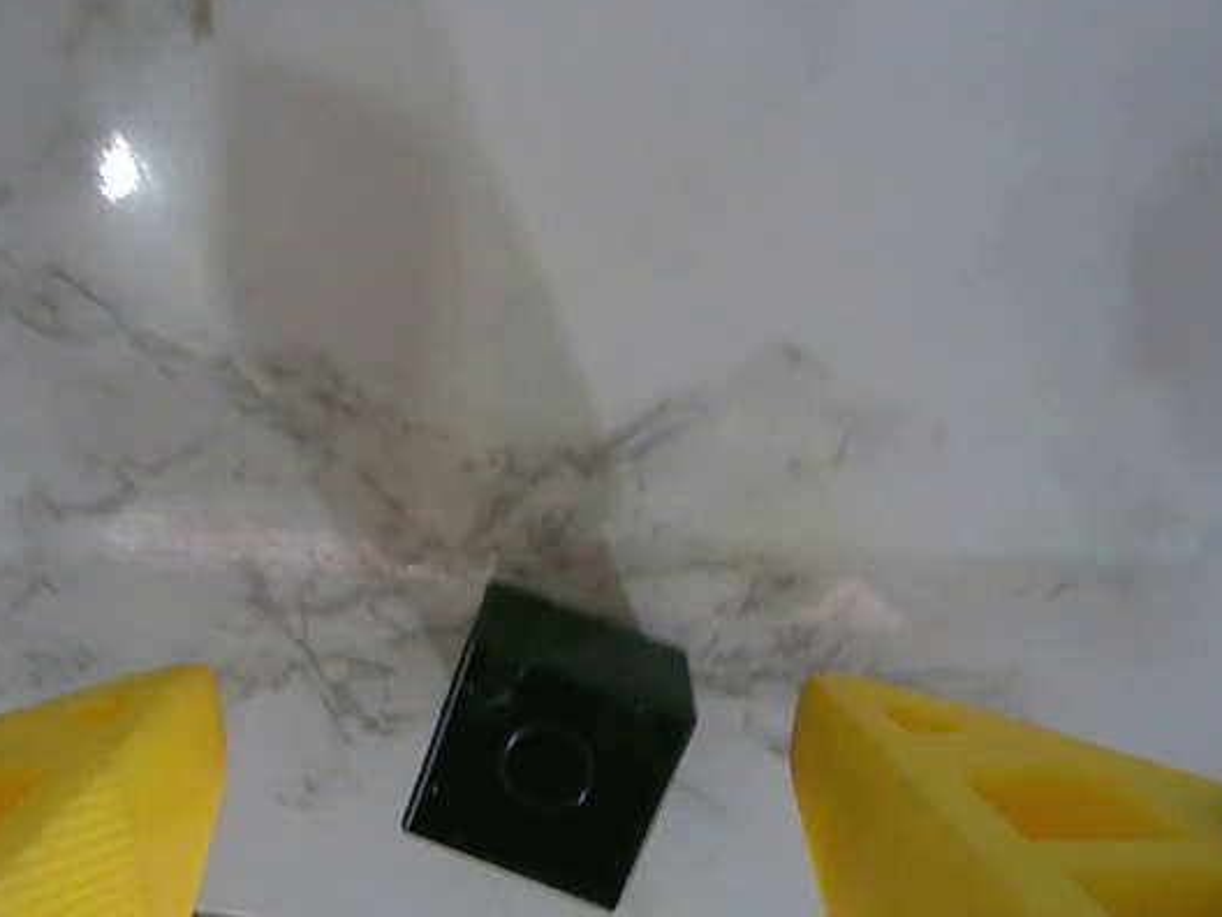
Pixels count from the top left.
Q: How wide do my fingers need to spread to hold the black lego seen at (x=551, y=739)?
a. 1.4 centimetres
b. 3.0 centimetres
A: b
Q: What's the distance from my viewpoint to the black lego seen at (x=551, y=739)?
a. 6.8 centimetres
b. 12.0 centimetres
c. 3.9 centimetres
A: b
